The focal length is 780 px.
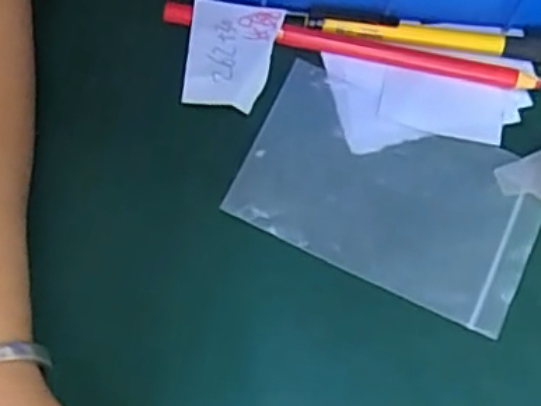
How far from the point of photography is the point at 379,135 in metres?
0.352

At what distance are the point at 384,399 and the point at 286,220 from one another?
0.084 metres

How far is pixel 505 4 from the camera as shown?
37.6 cm

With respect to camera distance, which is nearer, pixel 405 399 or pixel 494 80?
pixel 405 399

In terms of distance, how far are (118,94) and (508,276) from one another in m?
0.183

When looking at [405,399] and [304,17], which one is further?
[304,17]

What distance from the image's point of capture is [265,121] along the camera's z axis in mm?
348

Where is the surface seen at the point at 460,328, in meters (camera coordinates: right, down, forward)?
(0.078, 0.052, 0.324)

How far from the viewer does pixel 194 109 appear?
344mm

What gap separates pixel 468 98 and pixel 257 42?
9.8cm

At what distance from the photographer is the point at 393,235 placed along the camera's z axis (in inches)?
13.28

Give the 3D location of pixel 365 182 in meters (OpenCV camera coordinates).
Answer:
(0.041, -0.009, 0.346)

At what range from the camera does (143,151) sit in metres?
0.335

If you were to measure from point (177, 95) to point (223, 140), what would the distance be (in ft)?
0.095

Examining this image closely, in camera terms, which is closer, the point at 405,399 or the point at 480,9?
the point at 405,399

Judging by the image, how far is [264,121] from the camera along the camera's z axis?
0.348 m

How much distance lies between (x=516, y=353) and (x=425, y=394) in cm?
4.2

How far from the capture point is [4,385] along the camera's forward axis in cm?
23.9

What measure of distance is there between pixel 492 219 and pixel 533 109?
6.0 centimetres

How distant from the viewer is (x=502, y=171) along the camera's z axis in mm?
346

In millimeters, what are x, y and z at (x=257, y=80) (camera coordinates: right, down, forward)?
(-6, -54, 349)
